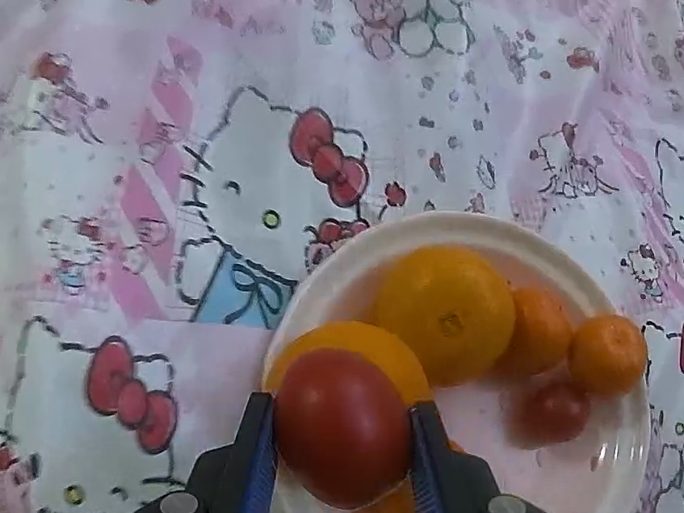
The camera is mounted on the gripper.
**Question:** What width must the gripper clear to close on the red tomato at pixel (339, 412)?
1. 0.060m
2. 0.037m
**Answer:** 2.

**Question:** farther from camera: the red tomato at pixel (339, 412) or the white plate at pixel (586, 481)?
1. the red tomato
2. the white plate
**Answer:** 2.

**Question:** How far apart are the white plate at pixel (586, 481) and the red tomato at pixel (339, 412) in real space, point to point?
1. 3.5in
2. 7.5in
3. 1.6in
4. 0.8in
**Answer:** 2.

